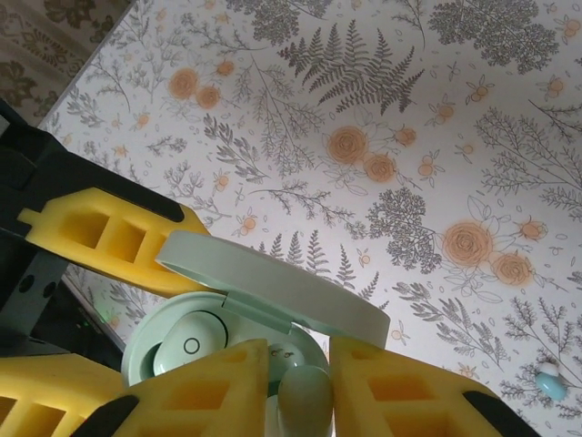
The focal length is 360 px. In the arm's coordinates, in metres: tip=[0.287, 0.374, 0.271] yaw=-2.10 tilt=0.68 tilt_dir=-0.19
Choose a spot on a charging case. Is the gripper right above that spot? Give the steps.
Charging case: at (265, 298)
Going straight down, the gripper lands at: (300, 351)
Error right in the picture ~ -0.003 m
Error up in the picture ~ 0.015 m
Picture right, in the arm's axes = (cos(yaw), sin(yaw)) = (cos(-2.10), sin(-2.10)) = (-0.505, -0.863)
Picture up, in the arm's axes = (-sin(yaw), cos(yaw)) = (0.863, -0.505)
Move = error right * picture right + error up * picture up = -0.003 * (-0.505, -0.863) + 0.015 * (0.863, -0.505) = (0.014, -0.005) m
Goal = tip + move = (0.287, 0.374) + (0.014, -0.005) = (0.301, 0.369) m
Length of the move = sqrt(0.014**2 + (-0.005)**2) = 0.015 m
Lined up (within 0.02 m)? 0.015 < 0.02, so yes
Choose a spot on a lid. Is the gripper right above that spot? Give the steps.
Lid: at (257, 281)
Going straight down, the gripper lands at: (300, 351)
Error right in the picture ~ -0.004 m
Error up in the picture ~ 0.019 m
Picture right, in the arm's axes = (cos(yaw), sin(yaw)) = (cos(-2.10), sin(-2.10)) = (-0.505, -0.863)
Picture up, in the arm's axes = (-sin(yaw), cos(yaw)) = (0.863, -0.505)
Move = error right * picture right + error up * picture up = -0.004 * (-0.505, -0.863) + 0.019 * (0.863, -0.505) = (0.018, -0.006) m
Goal = tip + move = (0.287, 0.374) + (0.018, -0.006) = (0.305, 0.368) m
Length of the move = sqrt(0.018**2 + (-0.006)**2) = 0.019 m
Lined up (within 0.02 m)? 0.019 < 0.02, so yes
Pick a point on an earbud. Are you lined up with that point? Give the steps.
Earbud: at (198, 334)
Going straight down, the gripper lands at: (300, 351)
Error right in the picture ~ -0.025 m
Error up in the picture ~ 0.005 m
Picture right, in the arm's axes = (cos(yaw), sin(yaw)) = (cos(-2.10), sin(-2.10)) = (-0.505, -0.863)
Picture up, in the arm's axes = (-sin(yaw), cos(yaw)) = (0.863, -0.505)
Move = error right * picture right + error up * picture up = -0.025 * (-0.505, -0.863) + 0.005 * (0.863, -0.505) = (0.017, 0.019) m
Goal = tip + move = (0.287, 0.374) + (0.017, 0.019) = (0.304, 0.393) m
Length of the move = sqrt(0.017**2 + 0.019**2) = 0.025 m
Lined up (within 0.02 m)? 0.025 >= 0.02, so no
